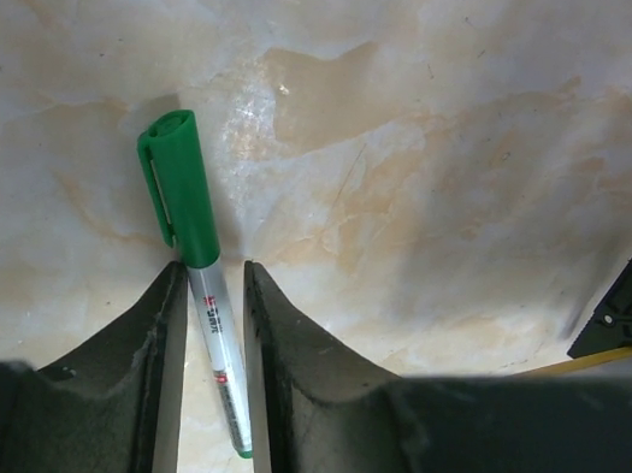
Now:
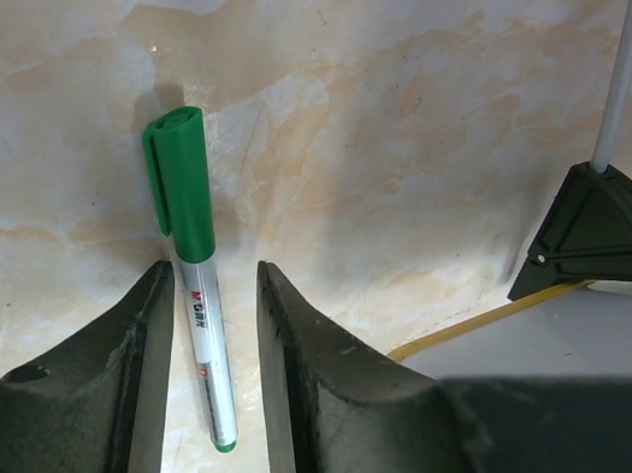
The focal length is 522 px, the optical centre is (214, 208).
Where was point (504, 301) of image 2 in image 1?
[564, 357]
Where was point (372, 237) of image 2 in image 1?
[444, 279]
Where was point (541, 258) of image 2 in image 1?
[607, 318]
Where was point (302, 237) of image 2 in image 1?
[379, 271]
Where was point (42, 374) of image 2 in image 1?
on the gripper
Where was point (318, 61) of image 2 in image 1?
[420, 111]
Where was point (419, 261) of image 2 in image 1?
[484, 307]
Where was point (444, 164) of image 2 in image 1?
[522, 216]
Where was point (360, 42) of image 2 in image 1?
[461, 97]
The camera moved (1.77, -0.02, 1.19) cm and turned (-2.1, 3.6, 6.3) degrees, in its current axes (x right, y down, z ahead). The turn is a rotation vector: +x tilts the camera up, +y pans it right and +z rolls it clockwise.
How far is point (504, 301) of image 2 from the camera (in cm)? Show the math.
Match in image 1: (564, 357)
Lens distortion: small
Corrected for the turn = (564, 357) rotated by (2.1, -3.6, -6.3) degrees = (528, 296)
Disparity in x = 528 - 504 = 24 px
Pixels from centre = 528 - 214 = 314 px
Depth = (focal length * move right - pixels from centre * move ahead) / disparity = (522 * 1.77 - 314 * 1.19) / 24 = (923.94 - 373.66) / 24 = 550.28 / 24 = 22.9 cm
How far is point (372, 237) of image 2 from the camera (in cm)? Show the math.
Match in image 1: (444, 279)
Lens distortion: small
Corrected for the turn = (444, 279) rotated by (2.1, -3.6, -6.3) degrees = (410, 235)
Disparity in x = 410 - 372 = 38 px
Pixels from centre = 410 - 214 = 196 px
Depth = (focal length * move right - pixels from centre * move ahead) / disparity = (522 * 1.77 - 196 * 1.19) / 38 = (923.94 - 233.24) / 38 = 690.7 / 38 = 18.2 cm
